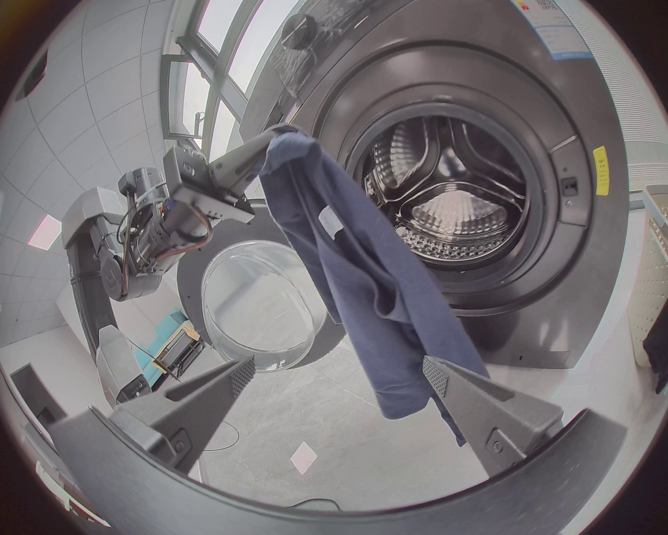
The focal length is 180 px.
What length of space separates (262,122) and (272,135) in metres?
0.235

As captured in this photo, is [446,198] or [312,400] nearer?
[446,198]

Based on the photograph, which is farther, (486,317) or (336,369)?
(336,369)

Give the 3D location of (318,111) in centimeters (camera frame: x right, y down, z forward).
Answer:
(-2.4, -23.3, 21.7)

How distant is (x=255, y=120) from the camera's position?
0.280 m

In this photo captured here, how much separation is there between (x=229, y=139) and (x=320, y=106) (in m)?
1.992

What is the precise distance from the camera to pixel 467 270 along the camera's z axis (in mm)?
315

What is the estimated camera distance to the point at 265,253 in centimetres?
34.6

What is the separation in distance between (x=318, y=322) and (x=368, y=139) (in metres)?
0.369

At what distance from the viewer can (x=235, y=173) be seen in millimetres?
141

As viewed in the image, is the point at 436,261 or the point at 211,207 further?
the point at 436,261

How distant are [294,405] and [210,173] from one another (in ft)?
2.732

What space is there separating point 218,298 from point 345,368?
54.4cm

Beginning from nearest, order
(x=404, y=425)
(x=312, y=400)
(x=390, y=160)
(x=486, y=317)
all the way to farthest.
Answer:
(x=486, y=317)
(x=404, y=425)
(x=390, y=160)
(x=312, y=400)

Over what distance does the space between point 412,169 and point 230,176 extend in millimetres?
498

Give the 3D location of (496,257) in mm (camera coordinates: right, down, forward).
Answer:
(291, -18, 256)

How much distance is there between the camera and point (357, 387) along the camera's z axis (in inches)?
22.27

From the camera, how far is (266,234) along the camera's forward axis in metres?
0.342

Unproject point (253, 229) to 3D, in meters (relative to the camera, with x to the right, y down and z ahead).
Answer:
(-0.160, -0.075, 0.335)

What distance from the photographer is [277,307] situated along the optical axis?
0.377m

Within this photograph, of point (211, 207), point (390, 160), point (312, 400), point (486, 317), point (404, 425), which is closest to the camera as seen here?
point (211, 207)

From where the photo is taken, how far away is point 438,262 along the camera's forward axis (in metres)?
0.361

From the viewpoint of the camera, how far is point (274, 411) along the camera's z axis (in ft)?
2.145
